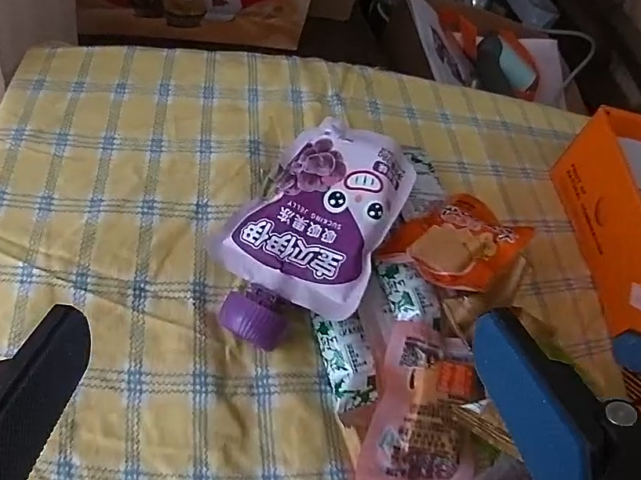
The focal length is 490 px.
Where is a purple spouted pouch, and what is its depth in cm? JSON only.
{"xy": [300, 244], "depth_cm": 22.5}
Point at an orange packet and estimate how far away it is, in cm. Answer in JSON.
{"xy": [462, 248], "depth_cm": 21.8}
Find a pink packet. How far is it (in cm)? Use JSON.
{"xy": [413, 445], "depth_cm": 18.3}
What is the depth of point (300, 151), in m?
0.25
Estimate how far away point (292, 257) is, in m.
0.22
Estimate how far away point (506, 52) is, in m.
0.70
